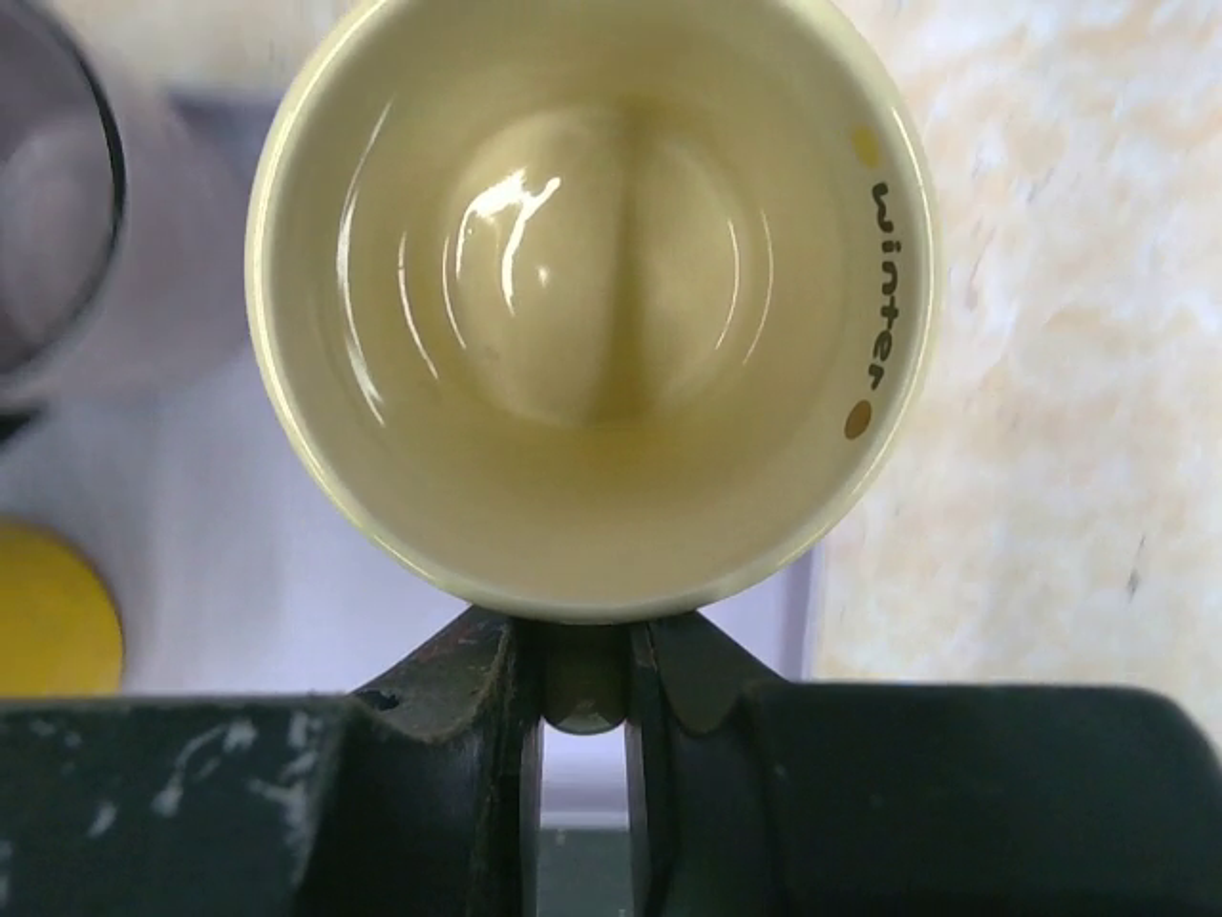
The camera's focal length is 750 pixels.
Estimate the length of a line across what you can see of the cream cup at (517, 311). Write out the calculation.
Actual size ≈ 8.0 cm
Opposite edges: (249, 311), (932, 311)
Apparent size = 932 - 249 = 683 px
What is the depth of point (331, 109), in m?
0.085
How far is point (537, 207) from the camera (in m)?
0.126
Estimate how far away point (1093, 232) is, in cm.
25.0
